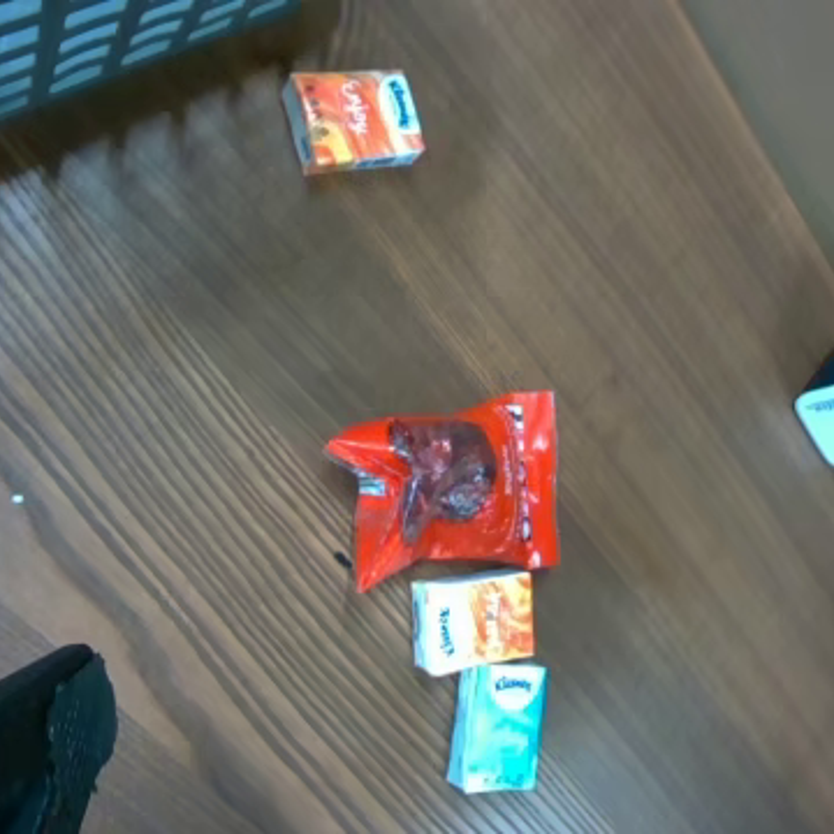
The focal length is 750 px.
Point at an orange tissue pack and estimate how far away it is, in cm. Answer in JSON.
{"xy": [350, 107], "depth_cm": 43.6}
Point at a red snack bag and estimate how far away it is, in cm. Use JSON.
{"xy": [457, 473], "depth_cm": 42.6}
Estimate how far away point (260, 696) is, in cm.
40.5
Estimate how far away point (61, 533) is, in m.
0.365
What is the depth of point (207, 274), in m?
0.412
